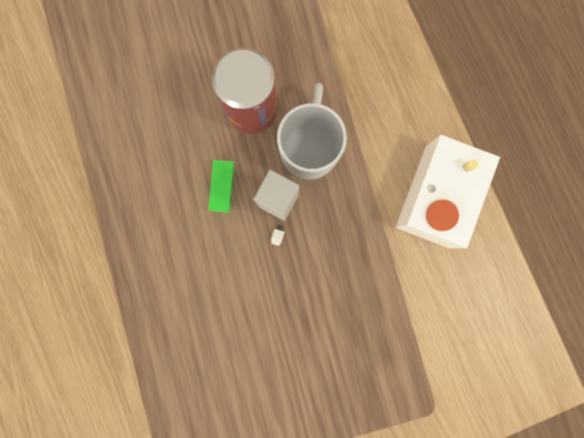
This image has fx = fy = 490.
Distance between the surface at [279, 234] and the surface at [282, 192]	0.11 m
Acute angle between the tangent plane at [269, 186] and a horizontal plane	0 degrees
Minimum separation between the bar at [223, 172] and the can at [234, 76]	0.04 m
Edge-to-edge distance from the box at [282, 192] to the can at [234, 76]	0.07 m
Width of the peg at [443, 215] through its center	0.04 m
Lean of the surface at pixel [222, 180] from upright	90 degrees
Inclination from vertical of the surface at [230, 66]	90 degrees
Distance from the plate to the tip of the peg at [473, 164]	0.02 m
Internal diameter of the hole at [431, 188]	0.01 m
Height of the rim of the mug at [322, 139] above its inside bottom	0.08 m
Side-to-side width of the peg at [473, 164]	0.01 m
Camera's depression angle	86 degrees
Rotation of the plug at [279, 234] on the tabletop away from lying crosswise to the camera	73 degrees
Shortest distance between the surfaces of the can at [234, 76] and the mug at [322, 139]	0.02 m
